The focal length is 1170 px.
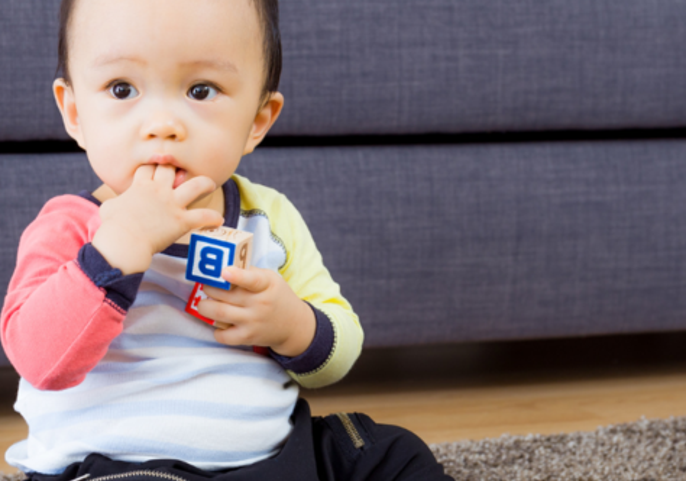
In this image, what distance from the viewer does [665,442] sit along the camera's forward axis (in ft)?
3.71

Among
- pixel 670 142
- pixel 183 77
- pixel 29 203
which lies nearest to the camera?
pixel 183 77

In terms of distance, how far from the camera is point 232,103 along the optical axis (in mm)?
775

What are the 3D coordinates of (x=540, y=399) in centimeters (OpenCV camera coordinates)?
(24, 19, 141)

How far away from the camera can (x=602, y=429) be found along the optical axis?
3.85 ft

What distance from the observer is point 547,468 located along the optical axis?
3.44 ft

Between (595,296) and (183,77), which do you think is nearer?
(183,77)

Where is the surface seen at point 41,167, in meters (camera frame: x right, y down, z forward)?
(-0.32, -0.08, 1.23)

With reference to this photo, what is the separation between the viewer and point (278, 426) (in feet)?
2.69

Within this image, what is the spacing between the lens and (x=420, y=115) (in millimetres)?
1335

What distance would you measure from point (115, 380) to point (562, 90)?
0.77m

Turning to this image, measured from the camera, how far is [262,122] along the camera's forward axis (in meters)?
0.84

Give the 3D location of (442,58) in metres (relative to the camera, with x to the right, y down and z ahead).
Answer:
(0.11, -0.21, 1.33)

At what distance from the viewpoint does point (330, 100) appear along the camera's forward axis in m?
1.30

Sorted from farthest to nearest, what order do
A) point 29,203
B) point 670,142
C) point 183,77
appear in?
point 670,142 > point 29,203 > point 183,77

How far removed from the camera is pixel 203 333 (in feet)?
2.66

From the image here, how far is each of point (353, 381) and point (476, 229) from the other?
0.28 meters

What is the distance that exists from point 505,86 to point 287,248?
1.84ft

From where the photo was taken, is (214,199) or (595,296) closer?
(214,199)

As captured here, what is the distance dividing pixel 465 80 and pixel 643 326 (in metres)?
0.39

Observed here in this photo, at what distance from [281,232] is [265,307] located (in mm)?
129

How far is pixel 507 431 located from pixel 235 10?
0.66 metres

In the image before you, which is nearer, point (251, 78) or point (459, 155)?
point (251, 78)
